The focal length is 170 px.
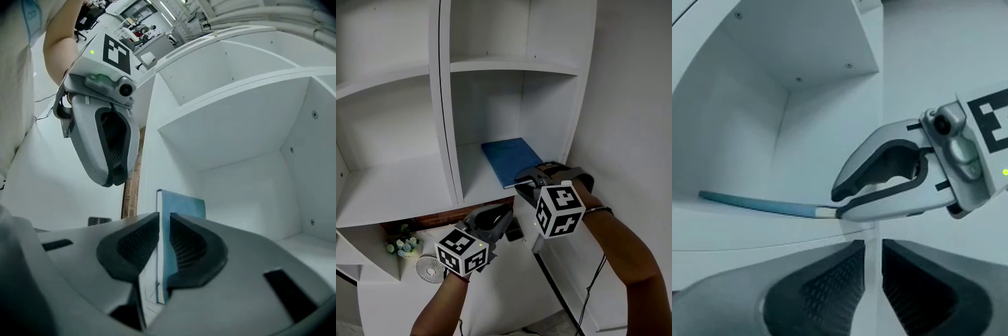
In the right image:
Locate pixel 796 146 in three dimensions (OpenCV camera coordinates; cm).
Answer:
(-9.3, -4.5, 37.5)

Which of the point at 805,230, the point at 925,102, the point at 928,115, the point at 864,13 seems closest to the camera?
the point at 805,230

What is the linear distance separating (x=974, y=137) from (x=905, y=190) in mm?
74

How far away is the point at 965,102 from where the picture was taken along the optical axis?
4.66 inches

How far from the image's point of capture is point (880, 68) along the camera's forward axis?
1.074 feet

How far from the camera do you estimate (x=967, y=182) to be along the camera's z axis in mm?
125

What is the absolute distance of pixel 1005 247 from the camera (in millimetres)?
357

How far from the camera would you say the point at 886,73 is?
712 mm

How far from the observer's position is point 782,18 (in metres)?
0.233

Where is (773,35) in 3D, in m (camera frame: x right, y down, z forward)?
(-0.131, -0.235, 0.268)

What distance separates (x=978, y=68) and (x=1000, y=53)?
167 millimetres

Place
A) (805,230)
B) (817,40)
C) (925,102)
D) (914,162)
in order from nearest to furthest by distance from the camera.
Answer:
(805,230), (914,162), (817,40), (925,102)

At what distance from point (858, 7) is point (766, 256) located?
63.8cm

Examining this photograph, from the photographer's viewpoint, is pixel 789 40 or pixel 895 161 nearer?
pixel 895 161

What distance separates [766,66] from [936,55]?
0.716m

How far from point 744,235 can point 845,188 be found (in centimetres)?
9.8

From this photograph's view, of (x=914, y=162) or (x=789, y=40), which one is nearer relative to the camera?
(x=914, y=162)

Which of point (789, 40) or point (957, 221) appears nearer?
point (789, 40)

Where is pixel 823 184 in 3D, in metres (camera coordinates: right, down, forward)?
(-0.031, 0.030, 0.323)

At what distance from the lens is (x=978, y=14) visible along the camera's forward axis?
22.45 inches

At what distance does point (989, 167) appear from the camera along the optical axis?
0.333ft

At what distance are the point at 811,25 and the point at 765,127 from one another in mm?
225

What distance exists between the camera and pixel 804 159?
1.167ft
